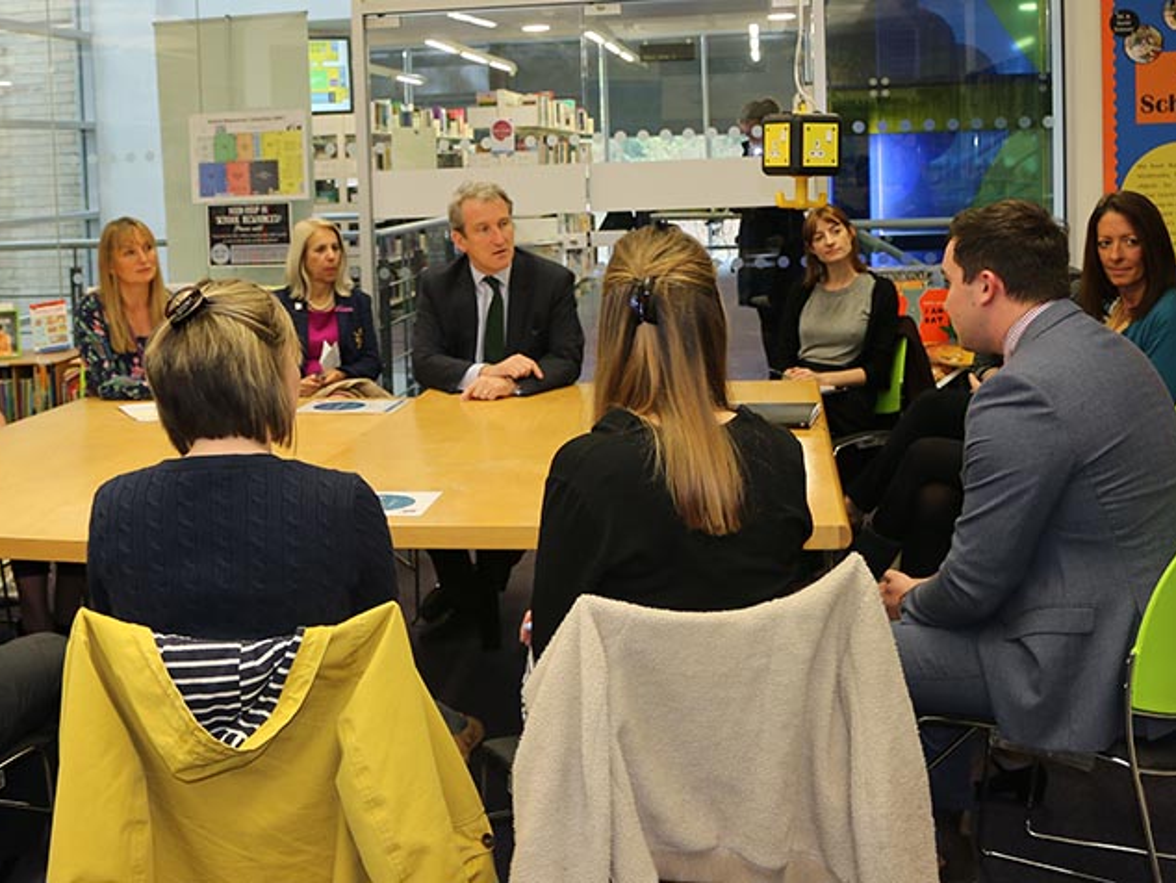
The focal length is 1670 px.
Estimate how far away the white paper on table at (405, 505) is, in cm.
332.0
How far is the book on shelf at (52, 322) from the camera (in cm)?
747.7
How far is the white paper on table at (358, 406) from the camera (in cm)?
494.5
